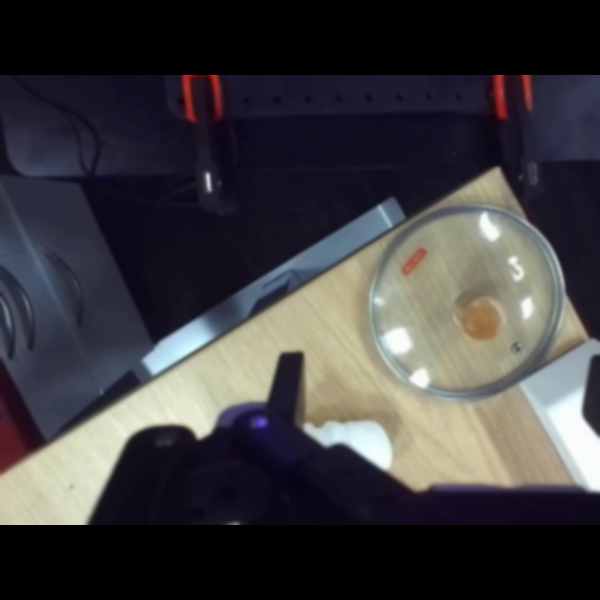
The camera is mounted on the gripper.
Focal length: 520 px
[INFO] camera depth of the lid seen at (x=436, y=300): 46.6 cm.
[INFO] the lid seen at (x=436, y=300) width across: 17.8 cm.
